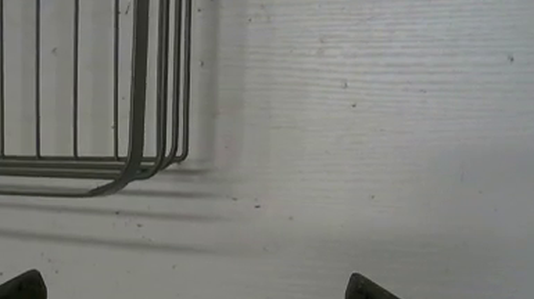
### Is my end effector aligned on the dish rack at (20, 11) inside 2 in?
no

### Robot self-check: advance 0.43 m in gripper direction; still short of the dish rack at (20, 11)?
no

